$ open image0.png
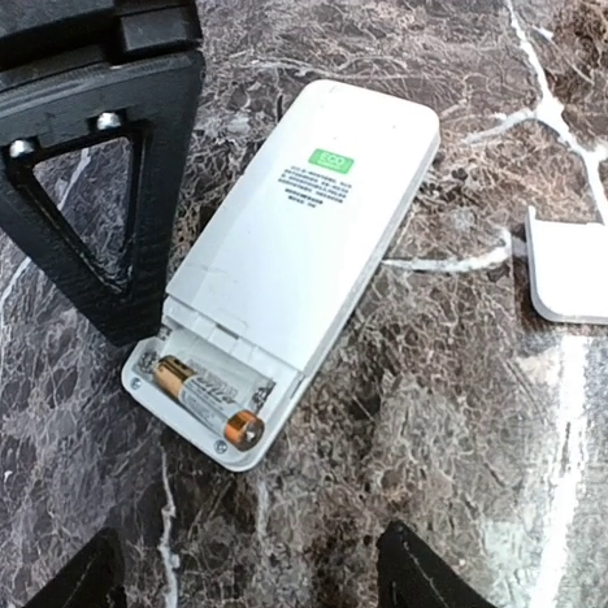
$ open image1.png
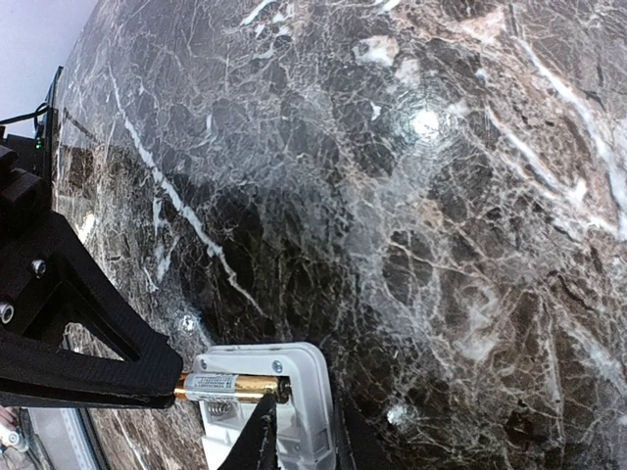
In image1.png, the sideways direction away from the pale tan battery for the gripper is right.
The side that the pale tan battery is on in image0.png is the left.
